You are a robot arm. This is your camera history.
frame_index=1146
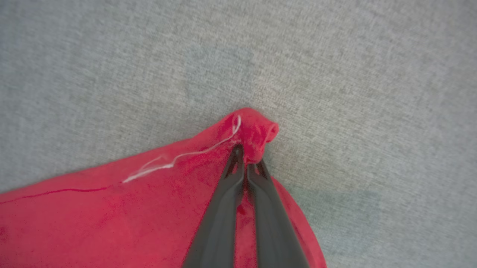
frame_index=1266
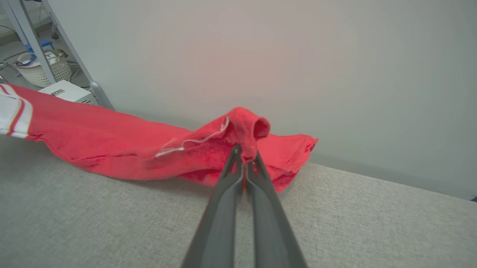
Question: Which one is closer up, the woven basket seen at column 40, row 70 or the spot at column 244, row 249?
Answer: The spot at column 244, row 249

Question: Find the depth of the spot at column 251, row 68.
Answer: 368mm

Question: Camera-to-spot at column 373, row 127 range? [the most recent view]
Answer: 359mm

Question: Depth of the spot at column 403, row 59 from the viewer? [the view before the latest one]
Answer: 91mm

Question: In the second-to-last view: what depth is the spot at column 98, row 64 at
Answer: 90mm

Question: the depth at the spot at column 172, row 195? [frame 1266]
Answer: 175mm

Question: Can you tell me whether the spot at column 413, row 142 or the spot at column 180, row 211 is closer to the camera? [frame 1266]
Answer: The spot at column 180, row 211

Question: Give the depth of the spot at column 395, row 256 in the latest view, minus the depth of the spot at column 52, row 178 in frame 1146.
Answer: 37mm

